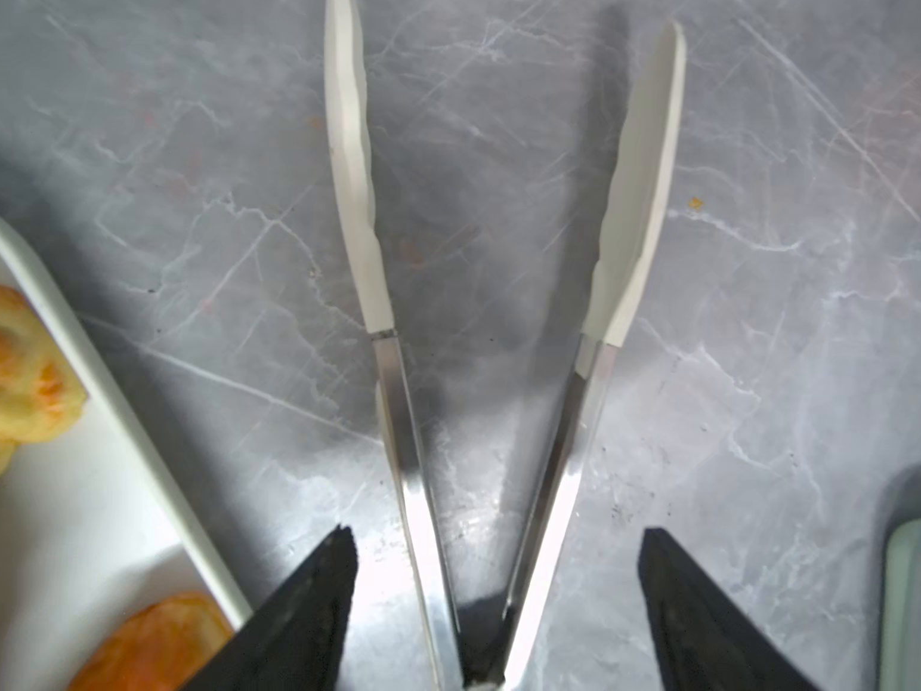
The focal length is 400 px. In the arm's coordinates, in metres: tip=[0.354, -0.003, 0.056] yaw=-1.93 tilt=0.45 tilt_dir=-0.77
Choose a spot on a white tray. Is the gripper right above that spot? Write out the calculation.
White tray: pixel (77, 540)
Going straight down, the gripper lands at: (466, 471)
Offset right in the picture: about -0.108 m
Offset up in the picture: about -0.005 m
Picture right, in the arm's axes = (cos(yaw), sin(yaw)) = (cos(-1.93), sin(-1.93)) = (-0.352, -0.936)
Picture up, in the arm's axes = (-sin(yaw), cos(yaw)) = (0.936, -0.352)
Move = offset right * picture right + offset up * picture up = -0.108 * (-0.352, -0.936) + (-0.005) * (0.936, -0.352) = (0.033, 0.103) m
Target = tip + move = (0.354, -0.003) + (0.033, 0.103) = (0.387, 0.100) m
Distance to move = sqrt(0.033^2 + 0.103^2) = 0.108 m
Lined up (within 0.02 m)? 0.108 >= 0.02, so no
